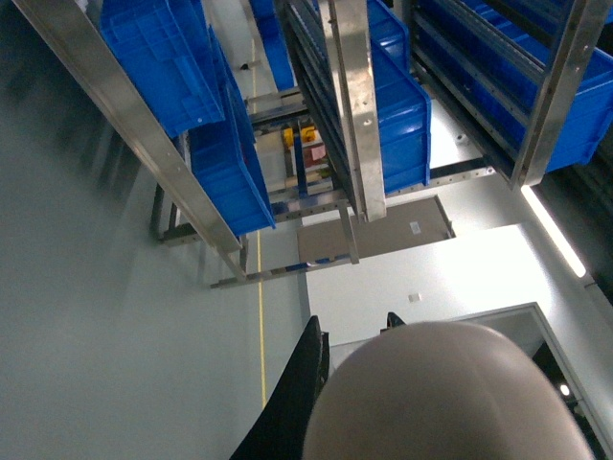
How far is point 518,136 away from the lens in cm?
133.7

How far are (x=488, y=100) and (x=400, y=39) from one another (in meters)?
0.402

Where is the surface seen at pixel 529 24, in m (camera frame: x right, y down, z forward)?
(0.614, -0.613, 1.097)

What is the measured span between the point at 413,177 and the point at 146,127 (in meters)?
0.836

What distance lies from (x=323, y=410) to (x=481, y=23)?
61.24 inches

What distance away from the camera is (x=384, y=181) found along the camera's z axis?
1295mm

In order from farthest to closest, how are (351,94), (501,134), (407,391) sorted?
(501,134)
(351,94)
(407,391)

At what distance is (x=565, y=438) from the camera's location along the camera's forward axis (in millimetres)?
64

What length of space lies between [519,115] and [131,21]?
3.749 feet

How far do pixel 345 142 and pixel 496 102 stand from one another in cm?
69.1

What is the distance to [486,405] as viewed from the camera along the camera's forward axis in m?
0.066

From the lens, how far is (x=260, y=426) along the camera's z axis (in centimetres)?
7.7

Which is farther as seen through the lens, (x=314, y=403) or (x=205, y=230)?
(x=205, y=230)

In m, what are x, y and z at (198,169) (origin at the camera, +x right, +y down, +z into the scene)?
(-0.348, -0.206, 1.154)

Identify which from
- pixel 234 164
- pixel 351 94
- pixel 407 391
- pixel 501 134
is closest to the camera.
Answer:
pixel 407 391

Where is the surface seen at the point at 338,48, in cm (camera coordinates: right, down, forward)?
(5.3, -43.1, 87.2)

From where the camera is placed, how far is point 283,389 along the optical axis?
85 millimetres

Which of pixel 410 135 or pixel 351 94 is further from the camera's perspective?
pixel 410 135

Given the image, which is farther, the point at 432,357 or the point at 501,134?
the point at 501,134

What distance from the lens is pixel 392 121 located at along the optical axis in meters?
1.106

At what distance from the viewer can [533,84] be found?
46.31 inches

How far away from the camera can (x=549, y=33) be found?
1.029 metres

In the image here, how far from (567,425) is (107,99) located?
3.415 feet
